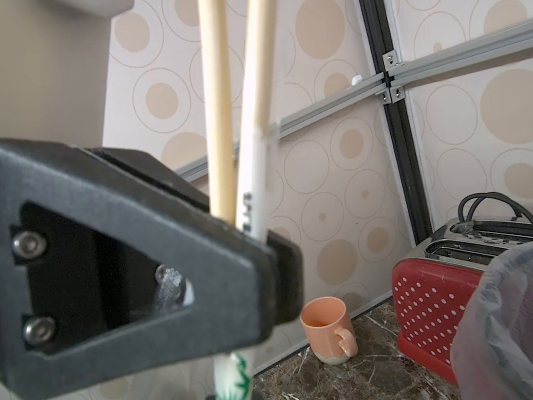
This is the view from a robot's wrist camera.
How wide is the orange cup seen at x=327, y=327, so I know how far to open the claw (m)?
0.084 m

